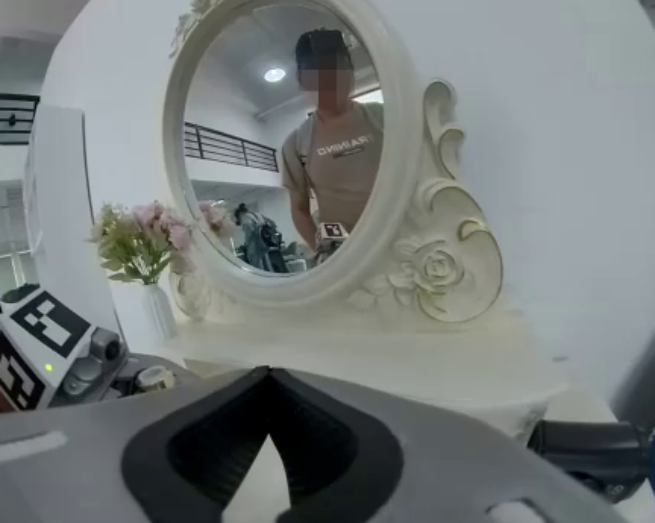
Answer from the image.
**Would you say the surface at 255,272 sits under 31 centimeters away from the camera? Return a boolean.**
False

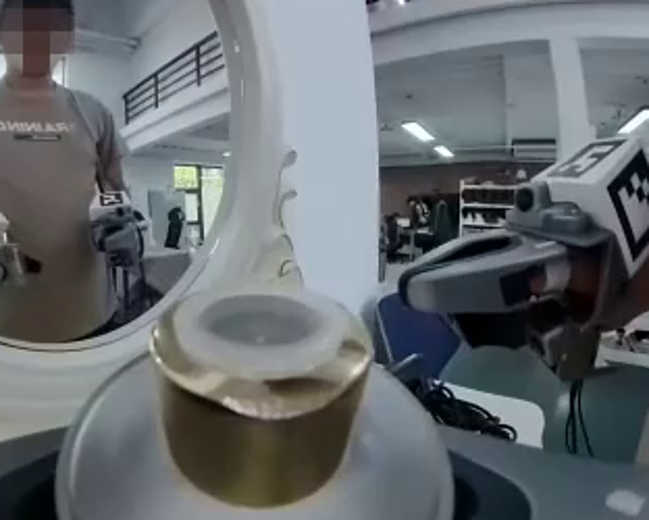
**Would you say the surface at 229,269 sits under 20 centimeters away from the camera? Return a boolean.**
False

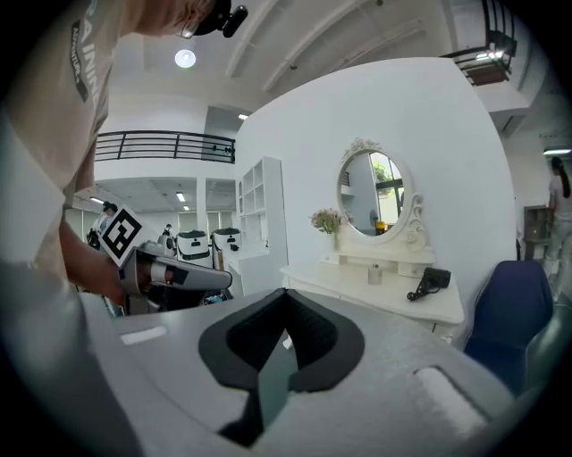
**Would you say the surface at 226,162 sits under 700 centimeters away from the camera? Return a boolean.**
True

